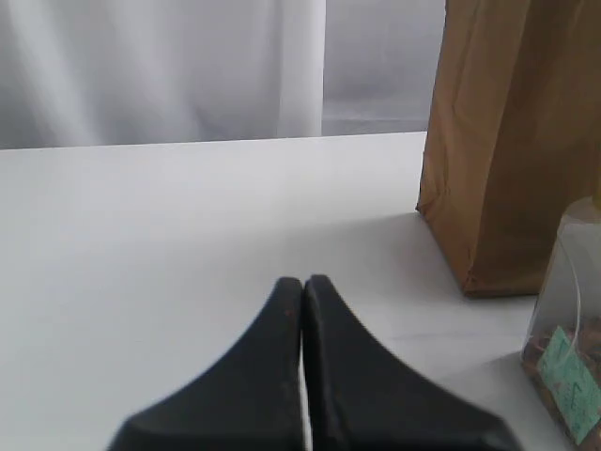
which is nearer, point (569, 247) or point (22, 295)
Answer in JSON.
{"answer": "point (569, 247)"}
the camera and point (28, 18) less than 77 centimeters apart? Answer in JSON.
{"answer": true}
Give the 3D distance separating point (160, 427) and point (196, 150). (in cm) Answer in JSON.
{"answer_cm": 58.6}
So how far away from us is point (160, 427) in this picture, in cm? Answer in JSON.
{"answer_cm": 5.4}
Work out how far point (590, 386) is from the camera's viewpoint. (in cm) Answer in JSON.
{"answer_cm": 24.6}
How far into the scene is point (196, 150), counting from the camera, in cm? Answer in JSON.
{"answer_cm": 61.9}
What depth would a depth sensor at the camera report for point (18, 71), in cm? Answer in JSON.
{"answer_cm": 63.3}
